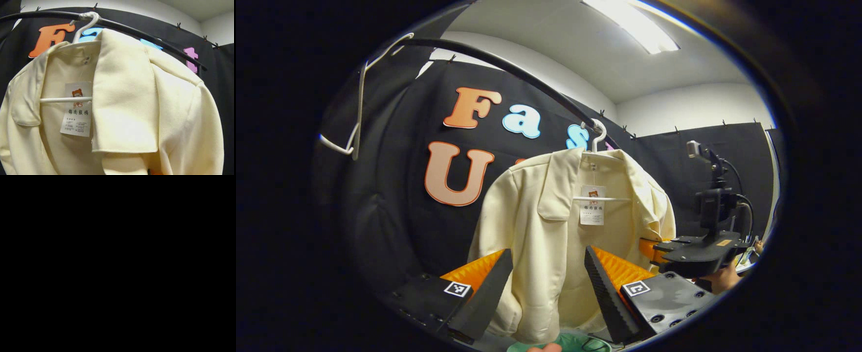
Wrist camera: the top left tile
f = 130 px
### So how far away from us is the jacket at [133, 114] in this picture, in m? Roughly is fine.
0.11 m

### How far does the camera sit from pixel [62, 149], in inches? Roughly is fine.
7 in

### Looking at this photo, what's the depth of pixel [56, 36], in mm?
781 mm

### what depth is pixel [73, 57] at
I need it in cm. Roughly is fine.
23 cm

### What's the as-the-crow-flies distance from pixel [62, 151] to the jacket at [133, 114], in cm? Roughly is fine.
17 cm

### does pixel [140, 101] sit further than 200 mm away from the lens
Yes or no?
no

